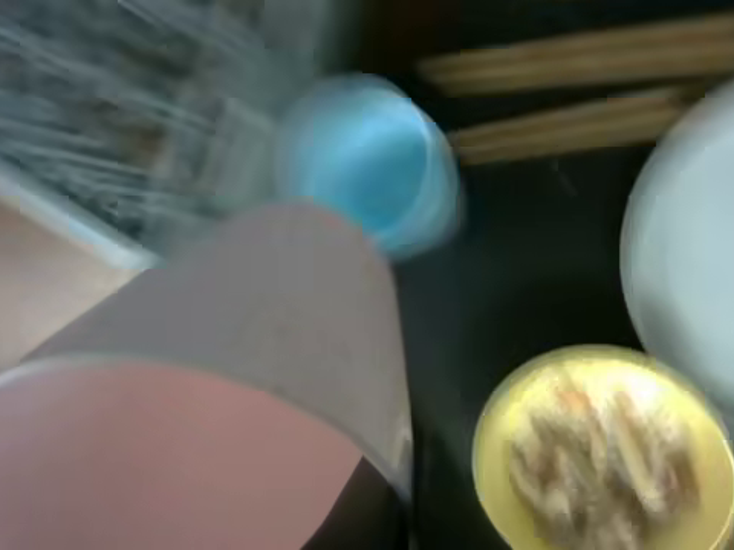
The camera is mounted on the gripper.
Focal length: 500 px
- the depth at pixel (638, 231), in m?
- Close to 0.254 m.
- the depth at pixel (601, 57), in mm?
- The camera is 270 mm from pixel (601, 57).
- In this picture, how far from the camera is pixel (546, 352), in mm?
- Looks like 285 mm.
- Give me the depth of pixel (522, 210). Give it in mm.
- The camera is 289 mm from pixel (522, 210).
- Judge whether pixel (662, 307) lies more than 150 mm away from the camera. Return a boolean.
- True
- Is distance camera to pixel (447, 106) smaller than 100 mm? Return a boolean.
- False
